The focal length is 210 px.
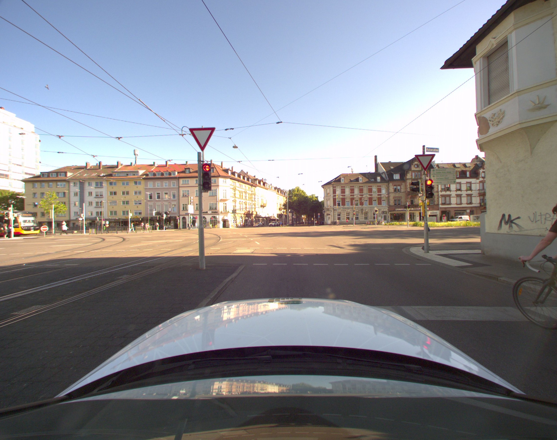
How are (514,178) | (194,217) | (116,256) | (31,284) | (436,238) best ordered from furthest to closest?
1. (194,217)
2. (436,238)
3. (116,256)
4. (514,178)
5. (31,284)

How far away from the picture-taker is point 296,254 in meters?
8.93

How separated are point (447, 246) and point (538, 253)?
8.62 meters

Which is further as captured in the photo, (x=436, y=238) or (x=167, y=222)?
(x=167, y=222)

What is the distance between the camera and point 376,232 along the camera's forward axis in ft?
70.0

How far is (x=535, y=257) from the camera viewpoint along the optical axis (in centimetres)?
288

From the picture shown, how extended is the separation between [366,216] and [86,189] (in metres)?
80.3

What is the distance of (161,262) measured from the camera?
7407 millimetres

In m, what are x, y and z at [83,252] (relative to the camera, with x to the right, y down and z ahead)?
(-10.21, 1.71, 10.70)

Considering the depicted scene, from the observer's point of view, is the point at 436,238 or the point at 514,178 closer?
the point at 514,178

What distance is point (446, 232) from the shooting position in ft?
62.7

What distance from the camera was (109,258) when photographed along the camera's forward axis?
334 inches

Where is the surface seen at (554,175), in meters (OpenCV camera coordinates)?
(7.33, -1.16, 5.62)

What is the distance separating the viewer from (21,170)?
77.9 meters

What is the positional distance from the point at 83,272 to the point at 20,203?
93826 millimetres

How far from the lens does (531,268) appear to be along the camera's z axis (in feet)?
9.33

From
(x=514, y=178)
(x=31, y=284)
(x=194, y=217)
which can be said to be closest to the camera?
(x=31, y=284)

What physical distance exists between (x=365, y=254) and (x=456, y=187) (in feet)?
217

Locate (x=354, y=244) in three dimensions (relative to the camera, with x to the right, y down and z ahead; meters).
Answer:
(4.23, 1.48, 12.20)

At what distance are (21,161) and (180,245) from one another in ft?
375

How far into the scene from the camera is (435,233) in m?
18.8

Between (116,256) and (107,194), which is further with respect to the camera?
(107,194)

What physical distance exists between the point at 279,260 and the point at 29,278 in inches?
273
